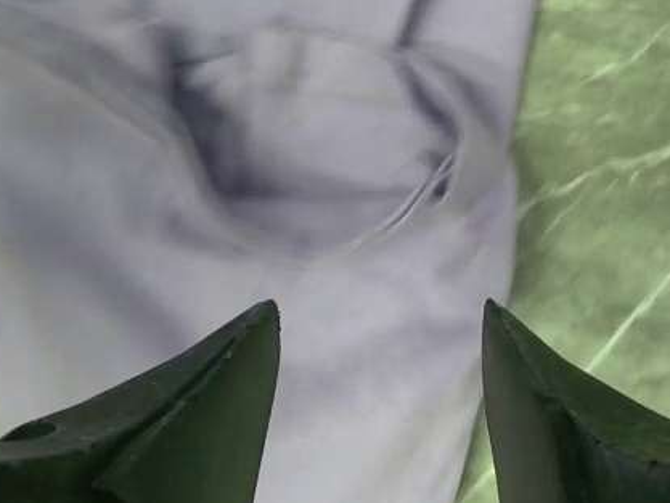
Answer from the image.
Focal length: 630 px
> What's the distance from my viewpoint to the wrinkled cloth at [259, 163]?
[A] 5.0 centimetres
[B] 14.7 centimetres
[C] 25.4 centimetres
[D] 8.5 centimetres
C
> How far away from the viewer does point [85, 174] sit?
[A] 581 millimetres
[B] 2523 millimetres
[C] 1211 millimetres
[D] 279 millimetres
D
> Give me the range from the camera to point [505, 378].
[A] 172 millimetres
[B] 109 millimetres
B
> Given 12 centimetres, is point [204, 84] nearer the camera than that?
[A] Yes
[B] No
B
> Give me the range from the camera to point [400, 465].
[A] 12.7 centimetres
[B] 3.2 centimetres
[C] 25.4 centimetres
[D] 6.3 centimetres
C
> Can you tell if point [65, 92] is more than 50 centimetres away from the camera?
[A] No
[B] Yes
A
